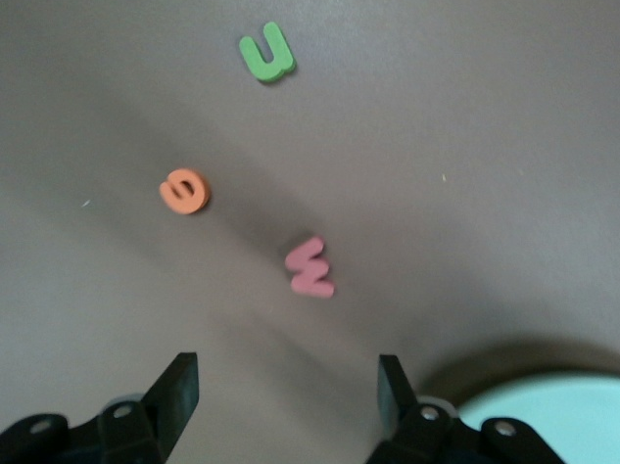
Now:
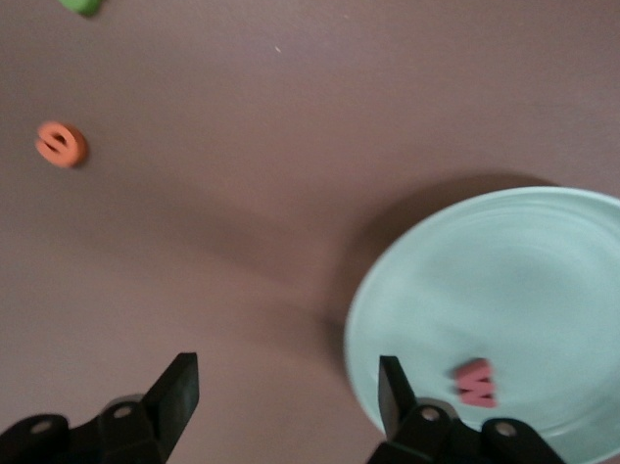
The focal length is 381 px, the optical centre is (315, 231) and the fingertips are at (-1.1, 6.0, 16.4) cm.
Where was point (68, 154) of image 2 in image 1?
[189, 202]
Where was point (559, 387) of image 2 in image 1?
out of view
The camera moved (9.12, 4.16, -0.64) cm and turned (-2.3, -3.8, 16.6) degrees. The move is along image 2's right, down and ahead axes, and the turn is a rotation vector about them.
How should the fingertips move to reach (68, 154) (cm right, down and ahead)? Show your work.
Match in image 1: (189, 202)
Lens distortion: small
Corrected for the turn = (189, 202) rotated by (2.3, 3.8, -16.6) degrees = (211, 221)
Disparity in x = 211 - 68 = 143 px
Pixels from centre = 211 - 315 = -104 px
Depth = (focal length × move right - pixels from centre × move ahead) / disparity = (381 × 9.12 - (-104) × (-0.64)) / 143 = (3474.72 - 66.56) / 143 = 3408.16 / 143 = 23.8 cm
Right of the camera ≈ -15.7 cm
Down from the camera ≈ -4.9 cm
Offset = (right, down, depth) - fingertips = (-15.7, -4.9, 23.8) - (-1.1, 6.0, 16.4) = (-14.6, -10.9, 7.4) cm
If I closed now, would that point be between the fingertips? no
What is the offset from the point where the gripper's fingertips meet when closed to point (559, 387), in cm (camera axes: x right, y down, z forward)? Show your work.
Match in image 1: out of view, so can't triangulate
Depth by eye ≈ 25.0 cm
Right of the camera ≈ 16.2 cm
Down from the camera ≈ 10.4 cm
Offset = (right, down, depth) - fingertips = (16.2, 10.4, 25.0) - (-1.1, 6.0, 16.4) = (17.3, 4.4, 8.6) cm
If I closed now, would that point be between the fingertips? no
